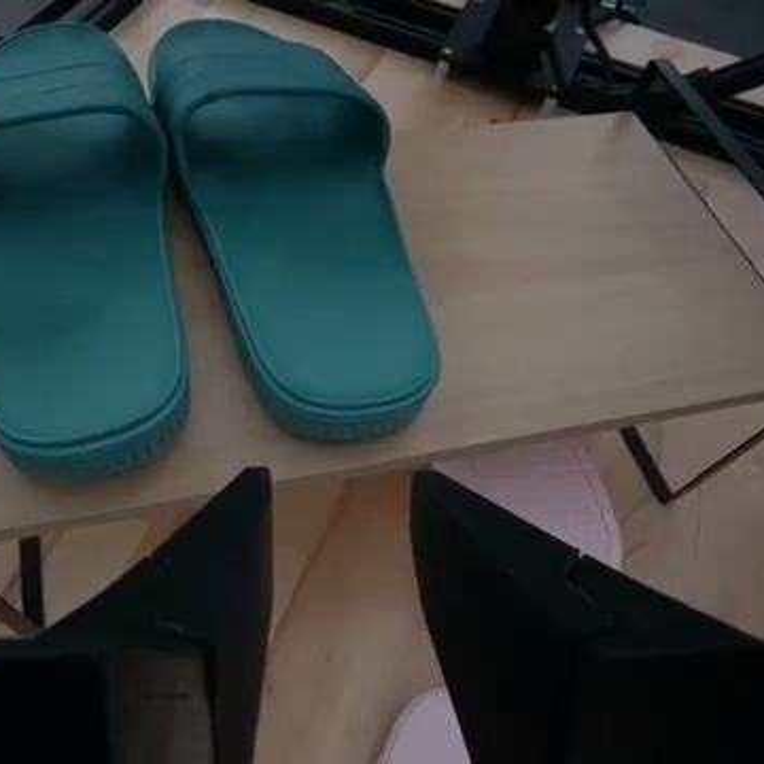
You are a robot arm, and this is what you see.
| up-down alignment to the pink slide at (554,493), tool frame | 12.8 centimeters down |
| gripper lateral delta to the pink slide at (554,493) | 14.0 centimeters to the right |
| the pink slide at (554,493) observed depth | 37.7 centimeters |
